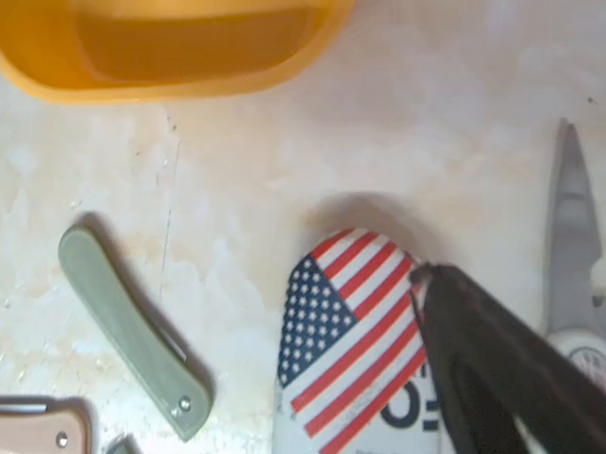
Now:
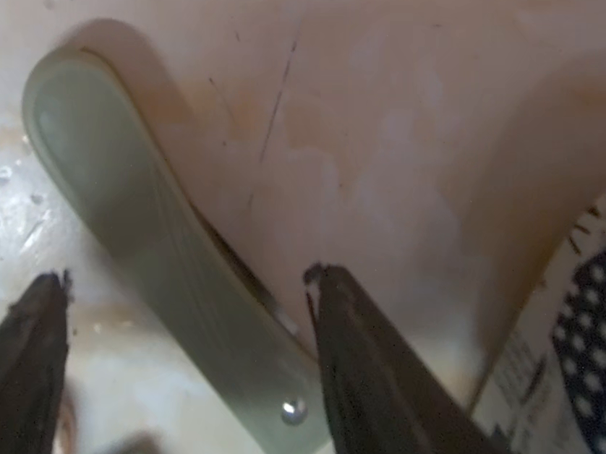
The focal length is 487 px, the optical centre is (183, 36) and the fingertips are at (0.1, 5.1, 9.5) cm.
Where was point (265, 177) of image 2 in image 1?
[166, 278]
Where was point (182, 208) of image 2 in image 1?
[123, 296]
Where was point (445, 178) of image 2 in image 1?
[249, 270]
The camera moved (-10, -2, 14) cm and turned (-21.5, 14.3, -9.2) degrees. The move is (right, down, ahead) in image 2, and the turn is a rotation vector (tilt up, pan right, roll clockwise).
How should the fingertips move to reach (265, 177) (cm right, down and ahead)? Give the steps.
In image 1: (166, 278)
Lens distortion: small
With the camera's turn undone = (166, 278) rotated by (21.5, -14.3, 9.2) degrees = (25, 69)
Disparity in x = 25 - 265 = -240 px
Pixels from centre = 25 - 183 = -158 px
Depth = (focal length × move right - pixels from centre × move ahead) / disparity = (487 × (-10) - (-158) × 14) / (-240) = (-4870 - (-2212)) / (-240) = -2658 / (-240) = 11.1 cm
Right of the camera ≈ 1.9 cm
Down from the camera ≈ 3.0 cm
Offset = (right, down, depth) - fingertips = (1.9, 3.0, 11.1) - (0.1, 5.1, 9.5) = (1.8, -2.1, 1.6) cm
If I closed now, would that point be between the fingertips? no
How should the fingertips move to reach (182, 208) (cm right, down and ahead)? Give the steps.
In image 1: (123, 296)
Lens distortion: small
With the camera's turn undone = (123, 296) rotated by (21.5, -14.3, 9.2) degrees = (-19, 81)
Disparity in x = -19 - 182 = -201 px
Pixels from centre = -19 - 183 = -202 px
Depth = (focal length × move right - pixels from centre × move ahead) / disparity = (487 × (-10) - (-202) × 14) / (-201) = (-4870 - (-2828)) / (-201) = -2042 / (-201) = 10.2 cm
Right of the camera ≈ 0.0 cm
Down from the camera ≈ 3.3 cm
Offset = (right, down, depth) - fingertips = (0.0, 3.3, 10.2) - (0.1, 5.1, 9.5) = (-0.1, -1.8, 0.7) cm
If I closed now, would that point be between the fingertips? maybe
